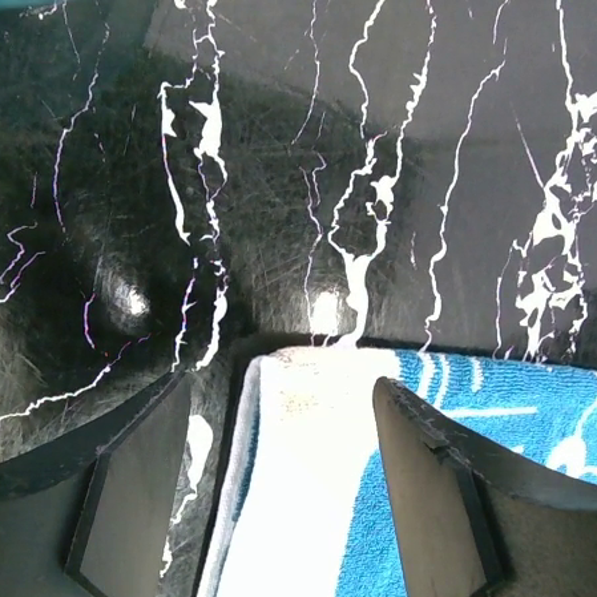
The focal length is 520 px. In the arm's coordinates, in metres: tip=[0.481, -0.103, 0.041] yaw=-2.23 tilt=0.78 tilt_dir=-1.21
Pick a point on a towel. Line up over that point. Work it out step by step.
Towel: pixel (302, 564)
Going straight down, the gripper lands at: (261, 377)
Error right in the picture: about 0.019 m
Error up in the picture: about -0.077 m
Picture right, in the arm's axes = (cos(yaw), sin(yaw)) = (cos(-2.23), sin(-2.23)) = (-0.612, -0.790)
Picture up, in the arm's axes = (-sin(yaw), cos(yaw)) = (0.790, -0.612)
Move = error right * picture right + error up * picture up = 0.019 * (-0.612, -0.790) + (-0.077) * (0.790, -0.612) = (-0.072, 0.032) m
Target = tip + move = (0.481, -0.103) + (-0.072, 0.032) = (0.409, -0.071) m
Length of the move = sqrt((-0.072)^2 + 0.032^2) = 0.079 m
Lined up before moving (within 0.02 m)? 0.079 >= 0.02, so no
